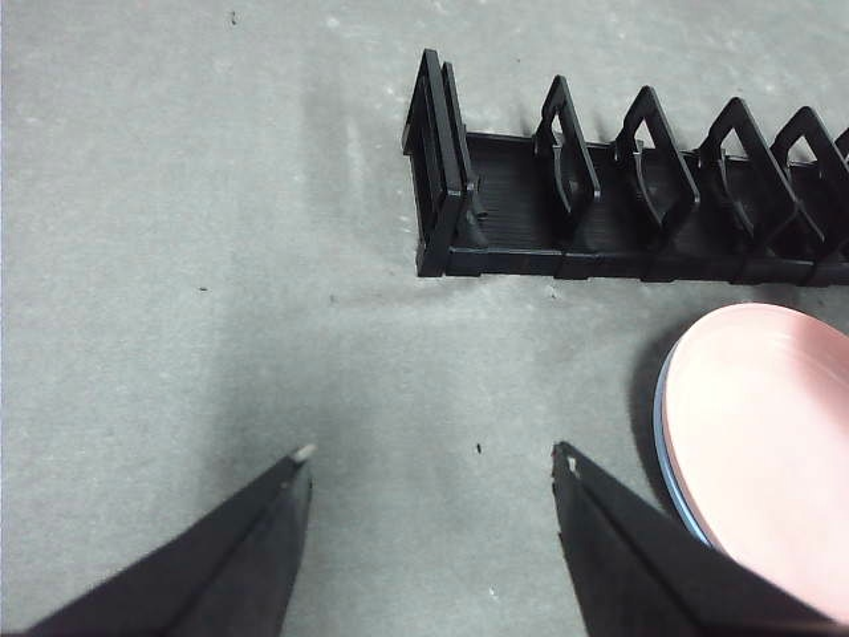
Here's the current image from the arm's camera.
Question: is the rack near x=549, y=202 farther than 0.2 m from the gripper fingertips, measured straight-line?
Answer: Yes

Question: Which way in the frame, right or left, does the pink plate near x=756, y=394 need to be nudged to align with the gripper?
Answer: left

Question: Is it true that advancing the gripper 0.1 m would make its fingertips overshoot the pink plate near x=756, y=394?
Answer: No

Question: Up or down in the image: which way must the pink plate near x=756, y=394 move to reach the rack near x=549, y=202?
Answer: up

